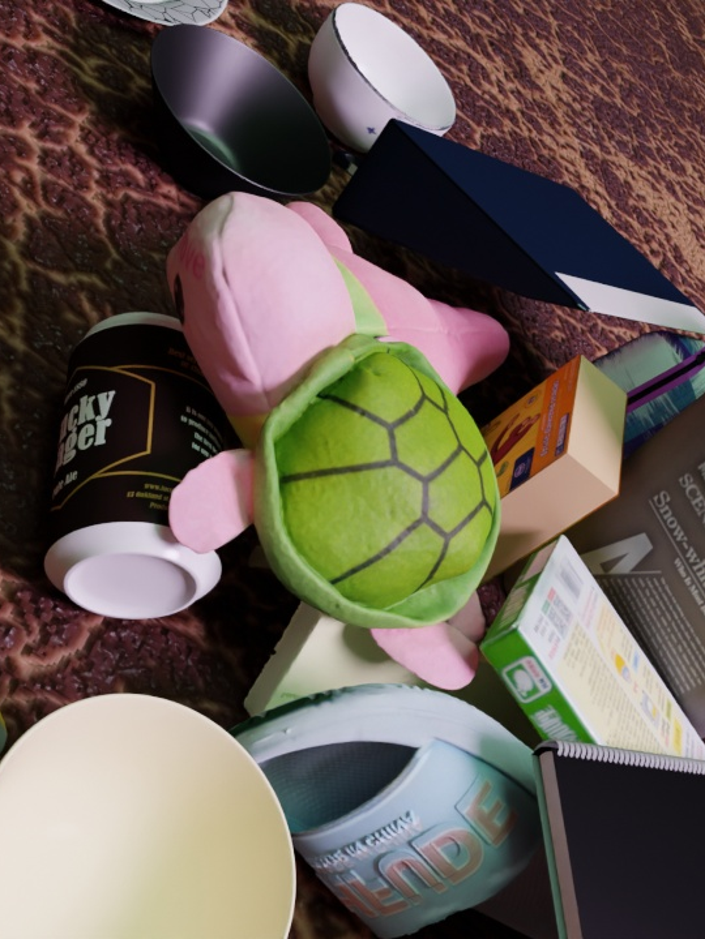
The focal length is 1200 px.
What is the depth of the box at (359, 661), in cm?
61.2
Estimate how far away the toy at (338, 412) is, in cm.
54.0
